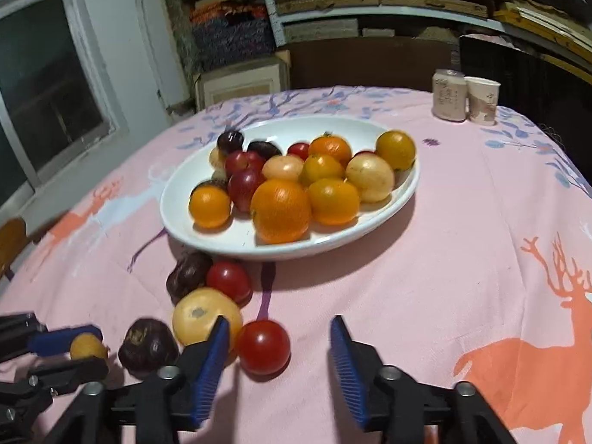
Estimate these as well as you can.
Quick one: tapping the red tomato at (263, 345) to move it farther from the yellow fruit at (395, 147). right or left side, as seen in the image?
Right.
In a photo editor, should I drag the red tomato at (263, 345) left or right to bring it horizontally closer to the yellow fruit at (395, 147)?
Right.
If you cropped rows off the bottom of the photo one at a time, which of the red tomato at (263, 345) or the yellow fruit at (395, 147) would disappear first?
The red tomato.
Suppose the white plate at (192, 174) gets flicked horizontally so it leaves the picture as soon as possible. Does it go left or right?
Left.
